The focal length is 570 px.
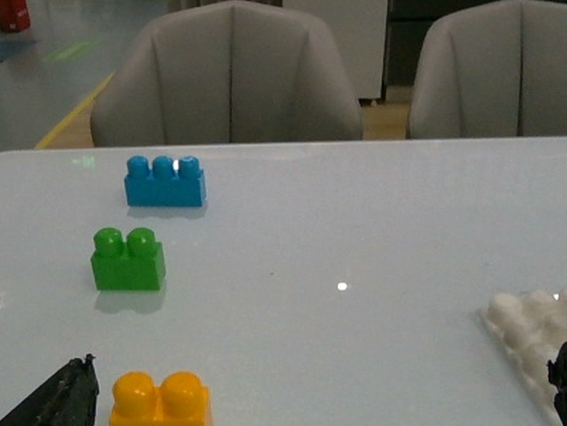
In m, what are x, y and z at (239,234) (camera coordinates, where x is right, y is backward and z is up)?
(-0.050, -0.638, -0.024)

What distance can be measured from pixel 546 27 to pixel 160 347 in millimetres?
901

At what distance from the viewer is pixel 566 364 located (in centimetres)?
9.8

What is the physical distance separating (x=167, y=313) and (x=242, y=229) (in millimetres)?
165

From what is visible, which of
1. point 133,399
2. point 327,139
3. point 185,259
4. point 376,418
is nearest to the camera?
point 133,399

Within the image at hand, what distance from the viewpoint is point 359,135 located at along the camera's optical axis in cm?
95.8

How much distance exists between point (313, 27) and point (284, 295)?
0.64m

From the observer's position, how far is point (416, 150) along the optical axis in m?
0.86

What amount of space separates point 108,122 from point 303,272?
57.3 centimetres

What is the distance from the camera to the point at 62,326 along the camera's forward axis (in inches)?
19.59

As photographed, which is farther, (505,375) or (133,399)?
(505,375)

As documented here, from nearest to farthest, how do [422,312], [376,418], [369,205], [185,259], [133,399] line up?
[133,399] < [376,418] < [422,312] < [185,259] < [369,205]

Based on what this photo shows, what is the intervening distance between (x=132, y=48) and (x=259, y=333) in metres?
0.72

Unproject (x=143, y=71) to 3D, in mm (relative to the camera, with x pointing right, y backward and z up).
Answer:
(-253, -1016, 255)

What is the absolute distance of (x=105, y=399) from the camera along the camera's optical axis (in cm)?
41.7

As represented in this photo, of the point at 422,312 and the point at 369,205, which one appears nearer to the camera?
the point at 422,312

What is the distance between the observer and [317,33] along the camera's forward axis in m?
1.02

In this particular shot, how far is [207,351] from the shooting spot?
467 millimetres

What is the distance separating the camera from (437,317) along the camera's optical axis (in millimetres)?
504

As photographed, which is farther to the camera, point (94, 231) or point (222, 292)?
point (94, 231)

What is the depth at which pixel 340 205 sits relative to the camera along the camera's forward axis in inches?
27.56

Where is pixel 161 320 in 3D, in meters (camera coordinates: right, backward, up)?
(-0.110, -0.502, -0.097)

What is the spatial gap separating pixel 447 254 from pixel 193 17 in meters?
0.68
